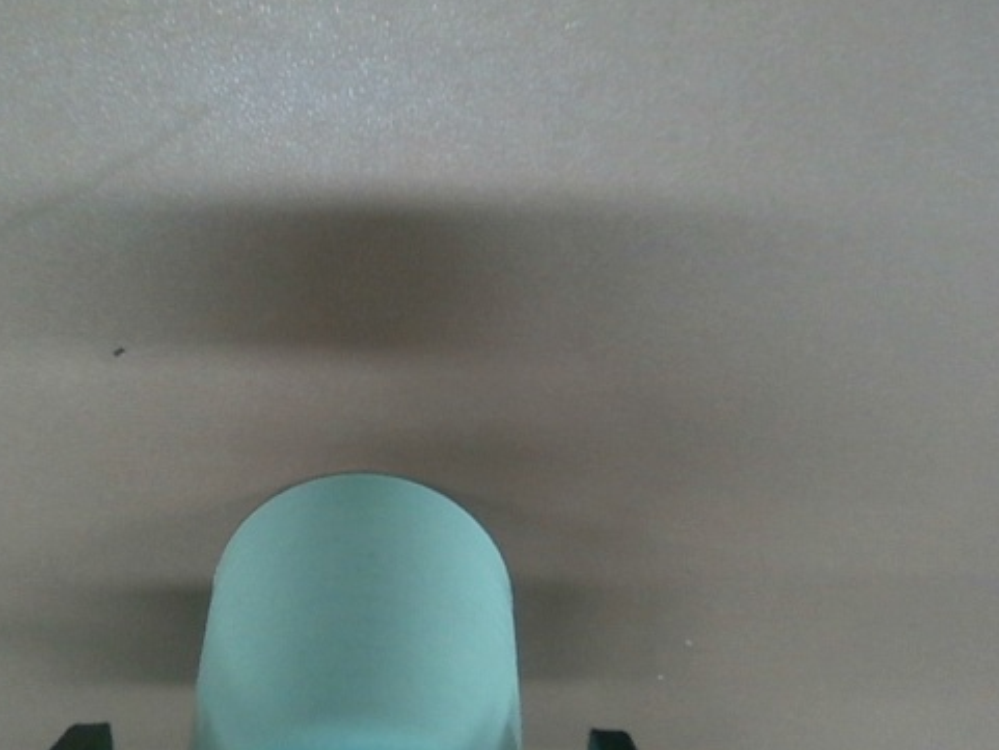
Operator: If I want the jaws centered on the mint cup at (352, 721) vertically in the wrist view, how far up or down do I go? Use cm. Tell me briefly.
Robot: The mint cup at (352, 721) is 2.5 cm up.
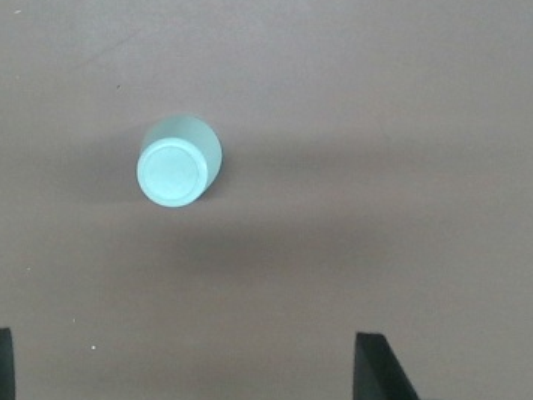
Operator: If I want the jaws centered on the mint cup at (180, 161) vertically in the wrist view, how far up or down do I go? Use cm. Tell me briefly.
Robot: The mint cup at (180, 161) is 0.6 cm up.
